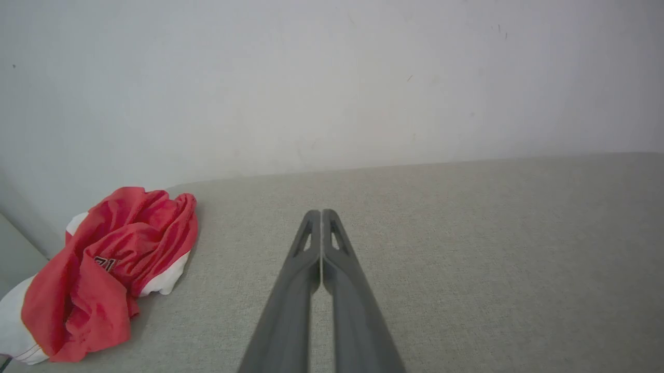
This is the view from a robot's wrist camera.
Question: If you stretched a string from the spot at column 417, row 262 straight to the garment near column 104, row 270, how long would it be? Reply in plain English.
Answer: Looks like 29.5 cm.

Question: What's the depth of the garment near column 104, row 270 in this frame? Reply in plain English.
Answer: The garment near column 104, row 270 sits about 22.6 cm away.

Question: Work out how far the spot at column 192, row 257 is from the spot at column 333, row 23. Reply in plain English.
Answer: Estimated: 43.3 cm.

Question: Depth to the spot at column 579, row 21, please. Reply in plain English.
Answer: Its depth is about 46.1 cm.

